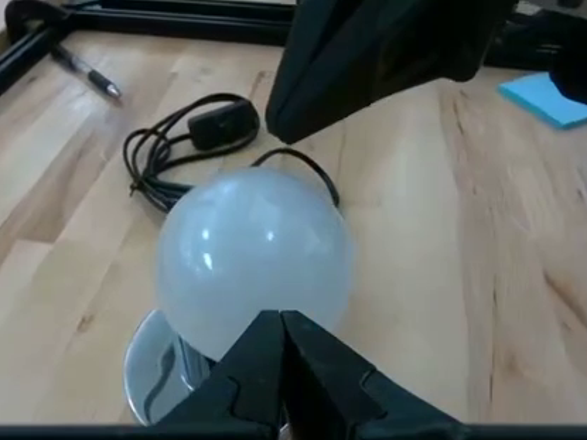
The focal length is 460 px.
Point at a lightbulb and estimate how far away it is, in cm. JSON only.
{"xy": [255, 239], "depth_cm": 11.4}
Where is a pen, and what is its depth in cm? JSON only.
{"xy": [72, 62], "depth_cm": 48.1}
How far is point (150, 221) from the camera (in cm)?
32.6
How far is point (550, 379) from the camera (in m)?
0.244
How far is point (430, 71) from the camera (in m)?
0.157
